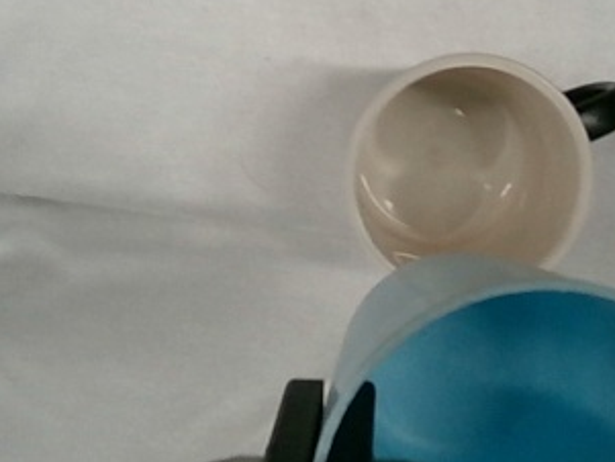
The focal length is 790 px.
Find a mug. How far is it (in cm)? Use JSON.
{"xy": [470, 164], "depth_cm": 38.0}
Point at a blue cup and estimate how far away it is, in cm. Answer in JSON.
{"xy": [544, 428], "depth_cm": 19.5}
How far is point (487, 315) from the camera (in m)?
0.204
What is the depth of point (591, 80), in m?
0.384
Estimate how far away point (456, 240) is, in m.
0.383
